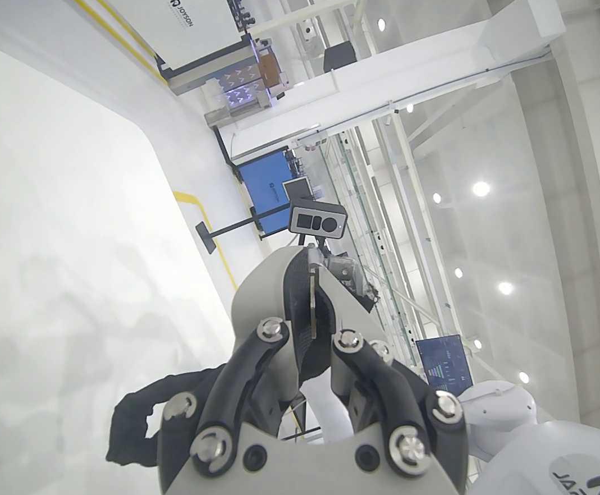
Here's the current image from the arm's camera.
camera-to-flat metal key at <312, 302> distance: 0.12 m
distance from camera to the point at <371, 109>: 3.74 m
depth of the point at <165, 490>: 0.05 m
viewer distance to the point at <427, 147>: 4.36 m
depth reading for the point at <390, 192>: 5.17 m
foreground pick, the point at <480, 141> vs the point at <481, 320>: the point at <480, 141>
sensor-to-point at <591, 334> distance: 2.83 m
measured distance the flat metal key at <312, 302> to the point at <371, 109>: 4.21 m
